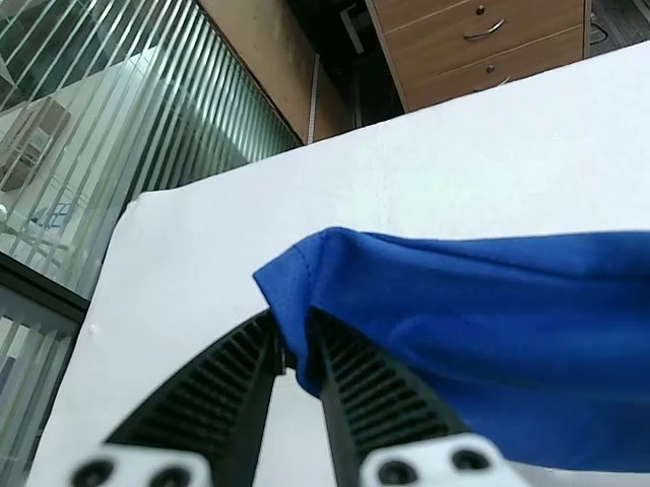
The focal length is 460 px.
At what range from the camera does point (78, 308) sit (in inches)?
23.78

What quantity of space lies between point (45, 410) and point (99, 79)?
0.545 metres

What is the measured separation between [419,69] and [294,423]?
114.5cm

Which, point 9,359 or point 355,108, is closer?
point 9,359

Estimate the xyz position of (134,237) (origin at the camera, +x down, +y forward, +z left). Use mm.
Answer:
(-7, 643, 266)

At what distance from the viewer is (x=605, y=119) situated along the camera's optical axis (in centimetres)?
45.2

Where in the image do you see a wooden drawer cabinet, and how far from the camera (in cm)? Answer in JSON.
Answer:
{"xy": [488, 42], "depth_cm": 119.7}

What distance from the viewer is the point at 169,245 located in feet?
1.982

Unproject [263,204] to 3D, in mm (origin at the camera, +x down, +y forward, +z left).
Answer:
(-49, 576, 77)

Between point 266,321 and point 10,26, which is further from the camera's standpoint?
point 10,26

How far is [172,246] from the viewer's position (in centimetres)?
60.0

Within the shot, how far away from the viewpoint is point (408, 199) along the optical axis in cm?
49.0

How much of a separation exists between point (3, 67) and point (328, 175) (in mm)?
490

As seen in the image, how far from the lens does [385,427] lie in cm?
8.5

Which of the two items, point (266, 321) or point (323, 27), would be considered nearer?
point (266, 321)

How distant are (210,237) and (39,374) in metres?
0.263

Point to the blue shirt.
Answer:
(457, 335)

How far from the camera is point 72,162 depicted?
0.711m

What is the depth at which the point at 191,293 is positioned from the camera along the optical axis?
0.539 m
